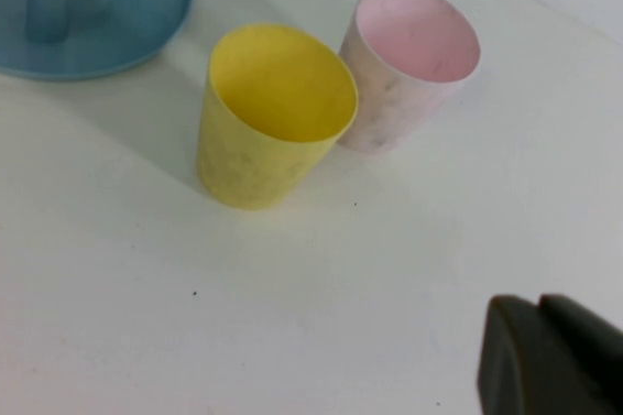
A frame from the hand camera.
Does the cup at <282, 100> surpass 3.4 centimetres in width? yes
